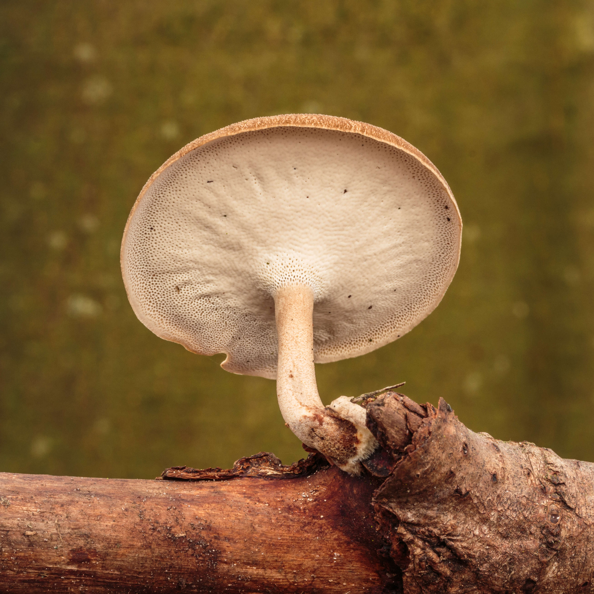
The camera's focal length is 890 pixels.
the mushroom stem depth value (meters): 0.115
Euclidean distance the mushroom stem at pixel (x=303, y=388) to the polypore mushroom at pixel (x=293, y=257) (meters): 0.019
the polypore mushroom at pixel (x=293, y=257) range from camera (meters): 0.124
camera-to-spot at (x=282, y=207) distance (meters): 0.119
